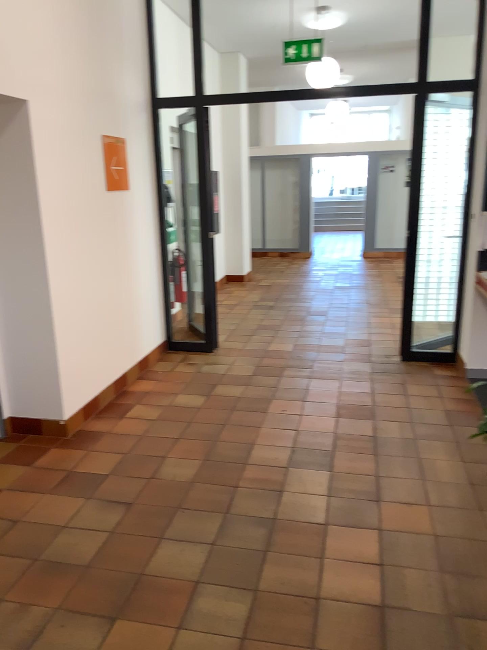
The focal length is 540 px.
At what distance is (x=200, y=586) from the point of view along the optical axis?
223 cm

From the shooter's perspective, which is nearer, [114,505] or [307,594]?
[307,594]

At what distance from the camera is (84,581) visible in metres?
2.26

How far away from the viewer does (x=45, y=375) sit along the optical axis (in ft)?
11.6

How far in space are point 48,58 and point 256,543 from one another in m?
2.98

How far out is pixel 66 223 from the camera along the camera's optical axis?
3.51m

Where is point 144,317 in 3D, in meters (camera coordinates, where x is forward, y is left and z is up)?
(4.88, 0.89, 0.00)

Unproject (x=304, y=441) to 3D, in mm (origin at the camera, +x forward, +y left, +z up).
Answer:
(3428, -394, -789)

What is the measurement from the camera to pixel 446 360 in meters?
4.84

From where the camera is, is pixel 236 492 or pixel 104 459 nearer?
pixel 236 492

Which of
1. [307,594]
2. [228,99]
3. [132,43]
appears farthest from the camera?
[228,99]

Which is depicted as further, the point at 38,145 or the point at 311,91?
the point at 311,91

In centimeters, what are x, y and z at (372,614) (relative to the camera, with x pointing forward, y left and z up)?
(206, -50, -113)

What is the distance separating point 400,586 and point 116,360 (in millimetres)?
2839

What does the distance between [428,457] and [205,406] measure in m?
1.62

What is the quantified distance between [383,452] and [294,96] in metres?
3.09

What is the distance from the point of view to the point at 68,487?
2971 millimetres

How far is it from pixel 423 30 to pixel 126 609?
4.46 metres

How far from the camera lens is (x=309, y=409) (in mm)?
3926

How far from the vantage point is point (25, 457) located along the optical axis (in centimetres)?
331

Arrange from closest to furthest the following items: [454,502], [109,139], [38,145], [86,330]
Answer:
[454,502] < [38,145] < [86,330] < [109,139]

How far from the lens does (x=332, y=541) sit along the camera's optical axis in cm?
248

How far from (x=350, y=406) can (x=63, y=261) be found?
2242 mm
